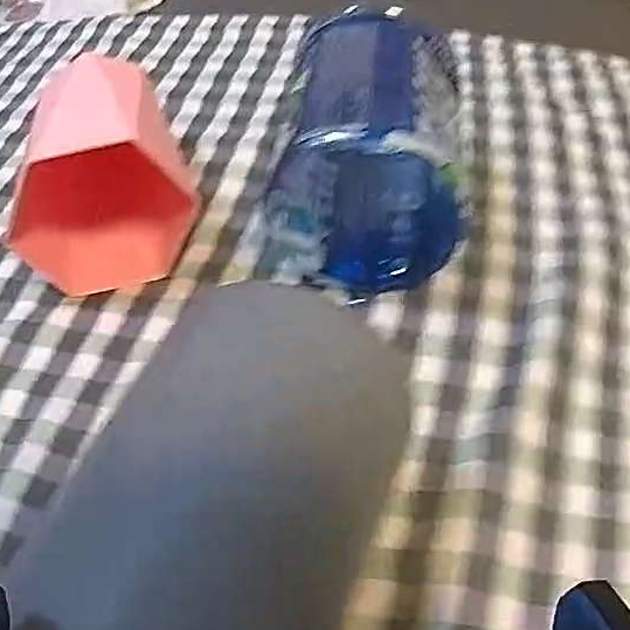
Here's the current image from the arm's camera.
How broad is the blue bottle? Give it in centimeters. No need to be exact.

Just about 5 cm.

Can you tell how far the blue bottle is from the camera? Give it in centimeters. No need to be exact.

The depth is 23 cm.

